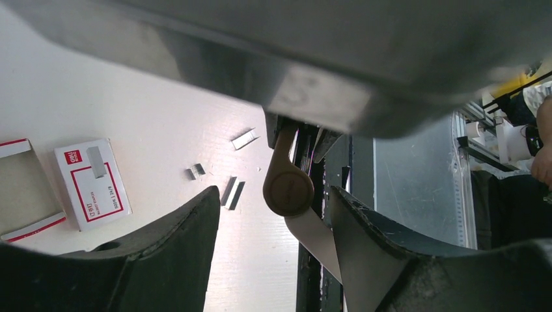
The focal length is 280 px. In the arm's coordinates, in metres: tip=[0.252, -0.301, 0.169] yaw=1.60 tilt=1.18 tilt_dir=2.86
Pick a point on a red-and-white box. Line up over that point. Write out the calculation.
Red-and-white box: at (86, 162)
Spot straight below the gripper: (274, 190)
Offset right in the picture: about -0.079 m
Offset up in the picture: about 0.028 m
Picture right, in the arm's axes = (cos(yaw), sin(yaw)) = (cos(1.60), sin(1.60)) = (-0.029, 1.000)
Picture up, in the arm's axes = (-sin(yaw), cos(yaw)) = (-1.000, -0.029)
Move = offset right * picture right + offset up * picture up = -0.079 * (-0.029, 1.000) + 0.028 * (-1.000, -0.029) = (-0.026, -0.080) m
New position = tip + move = (0.252, -0.301) + (-0.026, -0.080) = (0.226, -0.381) m
Length of the move = sqrt((-0.026)^2 + (-0.080)^2) = 0.084 m
Lined up to begin with (within 0.02 m)? 0.084 >= 0.02, so no
